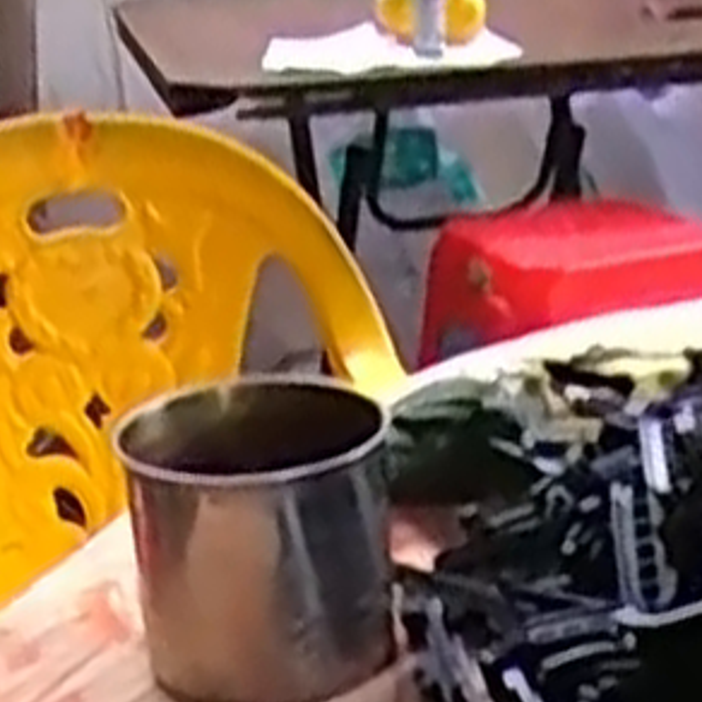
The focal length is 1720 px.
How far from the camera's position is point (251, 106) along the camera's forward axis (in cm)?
240.9

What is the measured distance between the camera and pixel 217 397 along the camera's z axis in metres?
0.641

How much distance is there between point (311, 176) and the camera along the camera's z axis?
8.607ft

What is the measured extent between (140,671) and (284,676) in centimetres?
6.2

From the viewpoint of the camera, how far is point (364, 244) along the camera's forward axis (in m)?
2.891

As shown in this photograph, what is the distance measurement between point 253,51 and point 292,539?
2.184 meters

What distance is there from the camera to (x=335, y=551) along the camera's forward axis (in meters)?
0.571

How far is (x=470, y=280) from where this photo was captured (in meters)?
2.138

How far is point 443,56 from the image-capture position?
2.438 m

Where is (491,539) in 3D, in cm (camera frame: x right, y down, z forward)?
(5.4, 7.2, 66.1)

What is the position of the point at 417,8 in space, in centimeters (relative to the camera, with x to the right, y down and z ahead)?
(8.6, -45.1, 235.6)

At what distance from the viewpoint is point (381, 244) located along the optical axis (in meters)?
2.918

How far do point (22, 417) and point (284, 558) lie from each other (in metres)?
1.257

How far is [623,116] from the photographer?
2.849 meters

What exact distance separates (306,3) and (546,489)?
2.179 m

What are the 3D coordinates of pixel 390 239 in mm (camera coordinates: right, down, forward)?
(65, -185, 2931)
